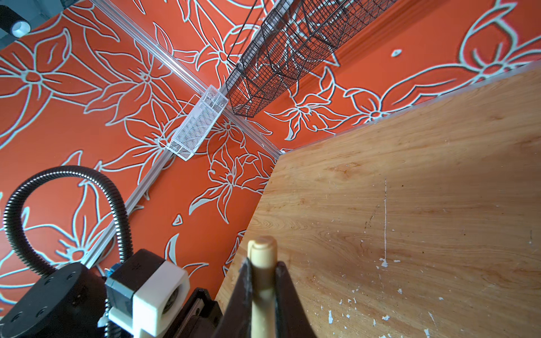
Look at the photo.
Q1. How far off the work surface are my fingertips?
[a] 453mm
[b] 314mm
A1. [b]

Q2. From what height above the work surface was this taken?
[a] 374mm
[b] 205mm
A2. [a]

